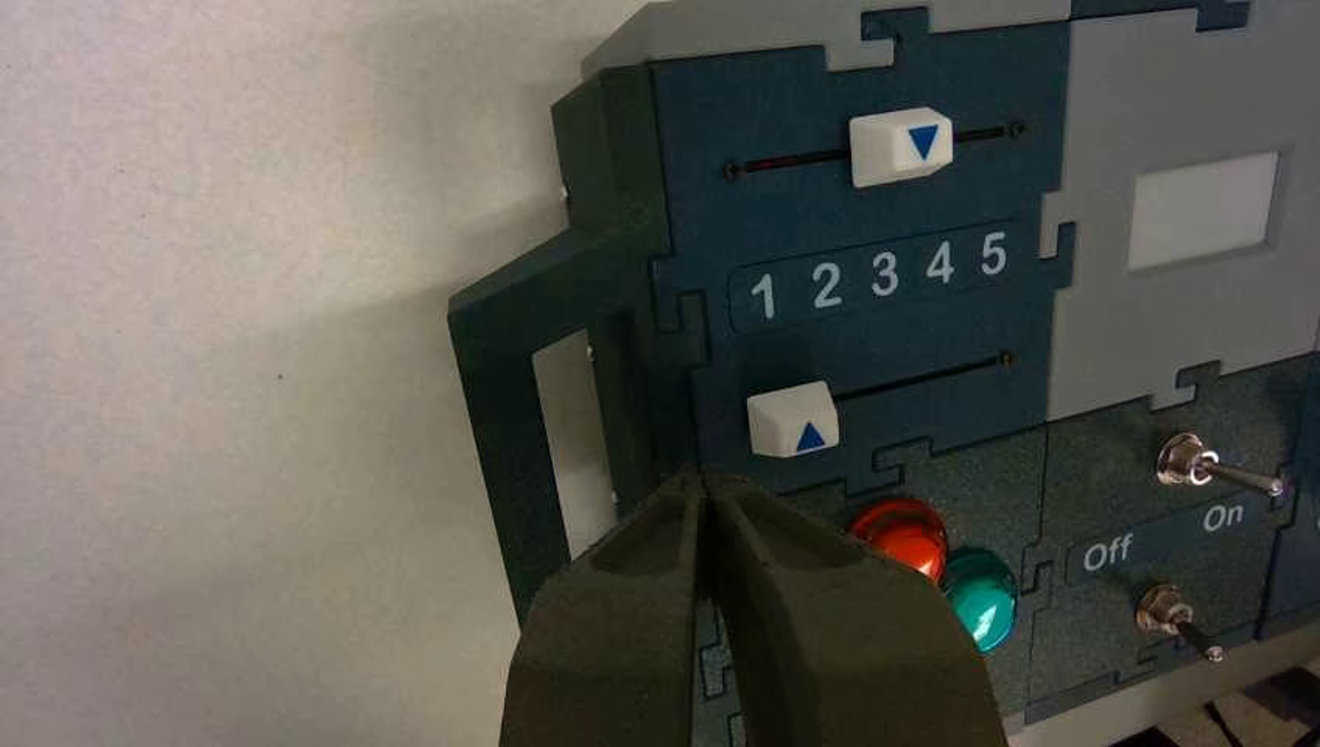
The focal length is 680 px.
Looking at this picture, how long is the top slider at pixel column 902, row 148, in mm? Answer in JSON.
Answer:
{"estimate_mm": 20}
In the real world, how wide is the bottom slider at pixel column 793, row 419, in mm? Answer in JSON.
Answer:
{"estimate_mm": 20}
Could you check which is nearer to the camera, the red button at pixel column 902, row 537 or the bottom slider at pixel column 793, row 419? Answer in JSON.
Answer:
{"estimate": "bottom slider"}
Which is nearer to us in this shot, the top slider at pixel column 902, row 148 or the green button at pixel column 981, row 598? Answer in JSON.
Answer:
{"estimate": "top slider"}
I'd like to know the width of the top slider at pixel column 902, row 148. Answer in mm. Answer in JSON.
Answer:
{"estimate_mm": 14}
